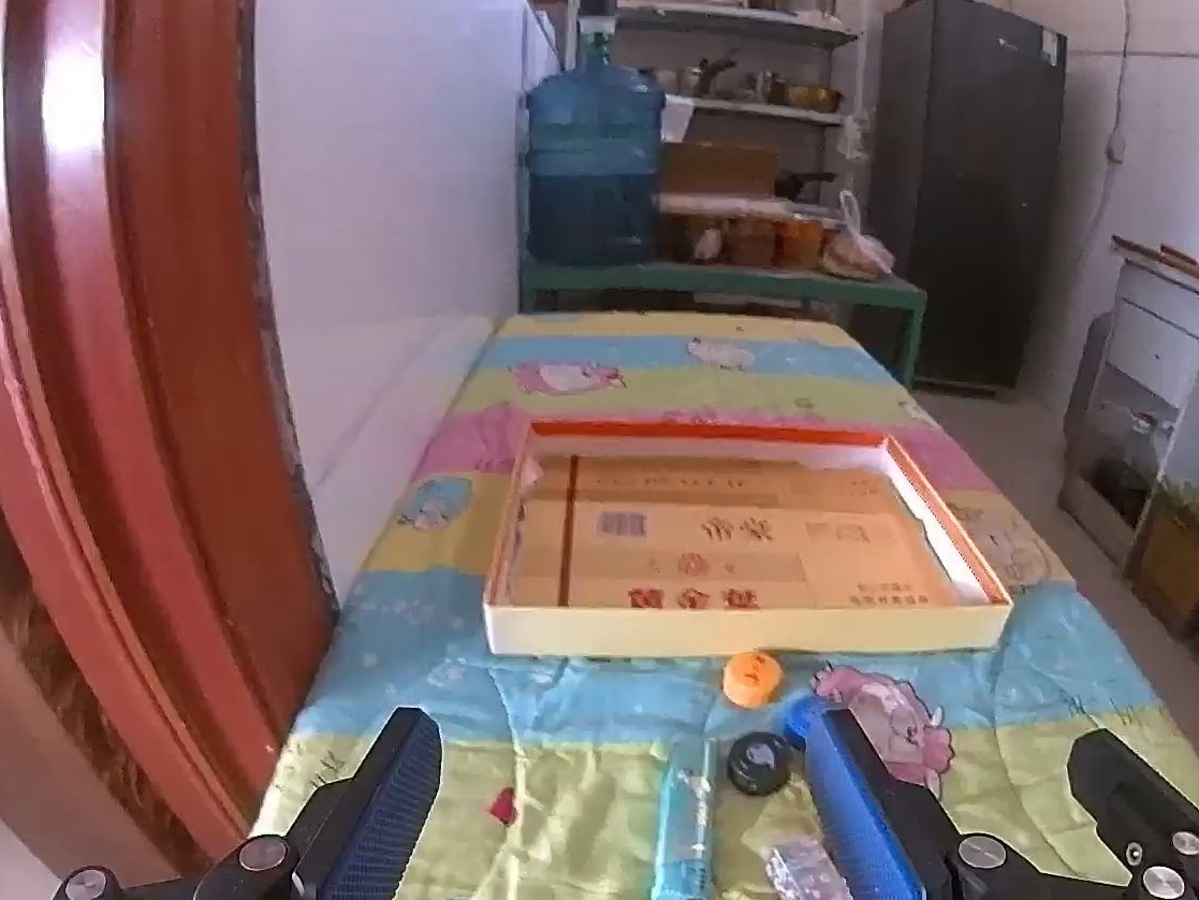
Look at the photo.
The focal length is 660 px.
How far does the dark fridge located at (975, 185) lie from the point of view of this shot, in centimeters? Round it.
180 cm
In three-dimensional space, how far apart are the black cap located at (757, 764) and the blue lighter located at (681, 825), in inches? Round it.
2 in
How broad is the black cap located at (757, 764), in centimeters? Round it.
3 cm
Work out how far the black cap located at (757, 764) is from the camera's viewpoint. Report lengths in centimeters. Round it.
28 cm
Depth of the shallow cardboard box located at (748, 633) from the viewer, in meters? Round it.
0.34 m
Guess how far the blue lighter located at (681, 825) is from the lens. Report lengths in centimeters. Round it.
26 cm
